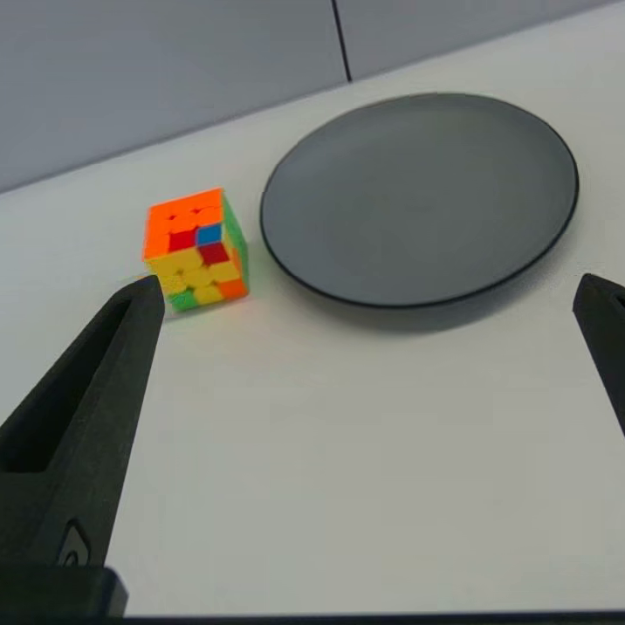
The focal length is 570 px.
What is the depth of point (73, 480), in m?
0.08
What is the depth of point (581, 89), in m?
0.47
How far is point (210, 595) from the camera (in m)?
0.28
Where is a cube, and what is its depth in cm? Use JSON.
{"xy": [195, 250], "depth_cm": 36.5}
